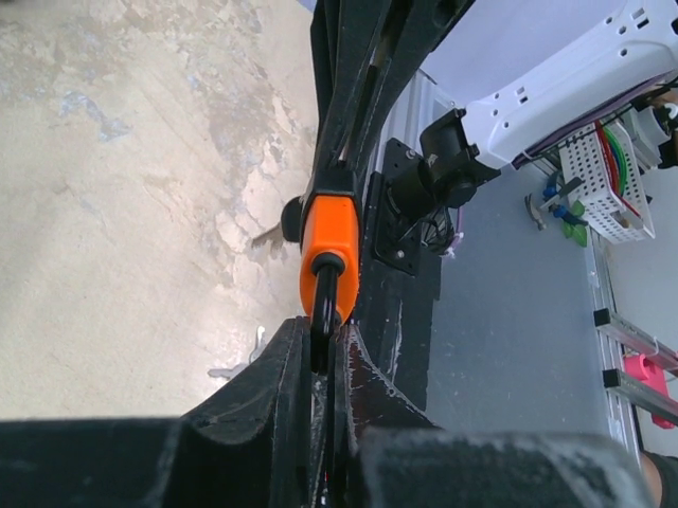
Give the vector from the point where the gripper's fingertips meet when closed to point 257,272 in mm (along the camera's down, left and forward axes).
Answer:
(-7, 74, 299)

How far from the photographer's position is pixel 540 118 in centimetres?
43.0

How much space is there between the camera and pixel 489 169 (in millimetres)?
493

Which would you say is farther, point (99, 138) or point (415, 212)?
point (415, 212)

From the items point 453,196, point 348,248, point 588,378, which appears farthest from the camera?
point 588,378

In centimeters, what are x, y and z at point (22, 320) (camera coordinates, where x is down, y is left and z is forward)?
(4.6, 22.1, 32.1)

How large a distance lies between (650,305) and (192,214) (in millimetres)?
2629

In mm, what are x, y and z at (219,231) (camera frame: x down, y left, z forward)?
(-22, 114, 440)

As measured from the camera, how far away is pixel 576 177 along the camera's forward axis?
2.847ft

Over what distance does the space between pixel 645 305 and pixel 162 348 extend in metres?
2.676

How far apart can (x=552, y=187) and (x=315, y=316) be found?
84.8cm

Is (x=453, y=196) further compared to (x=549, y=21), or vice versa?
(x=549, y=21)

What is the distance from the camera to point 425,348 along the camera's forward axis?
53.2cm

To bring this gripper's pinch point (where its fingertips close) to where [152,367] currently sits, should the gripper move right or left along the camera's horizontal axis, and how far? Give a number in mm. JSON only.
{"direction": "left", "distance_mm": 142}

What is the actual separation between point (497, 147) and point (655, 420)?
0.705 m

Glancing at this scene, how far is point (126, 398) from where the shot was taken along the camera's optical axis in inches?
13.42

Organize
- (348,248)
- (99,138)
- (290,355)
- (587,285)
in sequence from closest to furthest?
(290,355), (348,248), (99,138), (587,285)

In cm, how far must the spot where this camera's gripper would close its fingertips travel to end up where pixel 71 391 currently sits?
26.3

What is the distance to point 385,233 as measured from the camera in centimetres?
56.0

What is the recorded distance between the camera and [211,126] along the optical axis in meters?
0.479

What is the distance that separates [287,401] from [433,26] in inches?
5.67

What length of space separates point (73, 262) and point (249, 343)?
0.157 m

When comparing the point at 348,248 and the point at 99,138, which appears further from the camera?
the point at 99,138

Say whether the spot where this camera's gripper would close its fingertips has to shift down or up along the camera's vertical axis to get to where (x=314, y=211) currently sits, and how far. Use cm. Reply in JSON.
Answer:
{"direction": "up", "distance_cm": 4.0}

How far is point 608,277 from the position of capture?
35.66 inches

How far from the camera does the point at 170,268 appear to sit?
1.304 feet

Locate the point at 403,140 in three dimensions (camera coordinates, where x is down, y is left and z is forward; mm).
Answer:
(-166, -94, 667)
